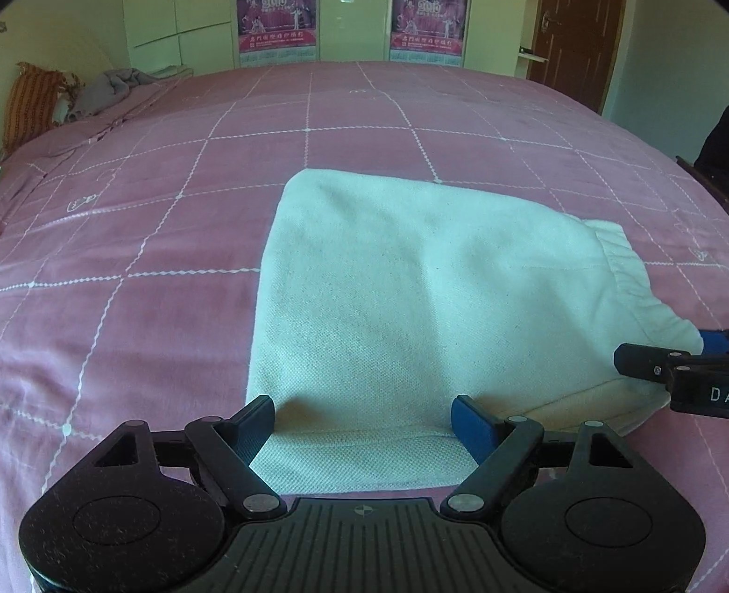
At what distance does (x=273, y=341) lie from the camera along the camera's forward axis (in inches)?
7.28

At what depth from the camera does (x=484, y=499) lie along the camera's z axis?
0.196ft

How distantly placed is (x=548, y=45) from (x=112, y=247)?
2.774m

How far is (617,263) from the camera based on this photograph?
236mm

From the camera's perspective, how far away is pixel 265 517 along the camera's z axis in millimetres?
56

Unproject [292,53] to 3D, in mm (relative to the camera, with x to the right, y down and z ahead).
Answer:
(-352, -1207, 1397)

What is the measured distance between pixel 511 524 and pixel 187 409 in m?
0.179

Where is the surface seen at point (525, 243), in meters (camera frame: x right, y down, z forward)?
(0.124, -0.042, 0.248)

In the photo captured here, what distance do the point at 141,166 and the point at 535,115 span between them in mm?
765

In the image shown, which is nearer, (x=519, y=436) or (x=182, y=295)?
(x=519, y=436)

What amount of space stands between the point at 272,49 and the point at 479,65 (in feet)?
3.542

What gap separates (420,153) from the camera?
1.395 ft

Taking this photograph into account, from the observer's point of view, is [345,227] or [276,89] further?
[276,89]

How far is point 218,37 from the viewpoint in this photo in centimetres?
125.7

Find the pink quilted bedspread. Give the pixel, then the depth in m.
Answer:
[176, 228], 0.308 m

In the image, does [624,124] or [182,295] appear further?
[624,124]

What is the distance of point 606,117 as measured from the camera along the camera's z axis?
7.035ft

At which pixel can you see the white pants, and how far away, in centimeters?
[410, 294], 20.8 centimeters

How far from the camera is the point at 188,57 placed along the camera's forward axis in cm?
129.3
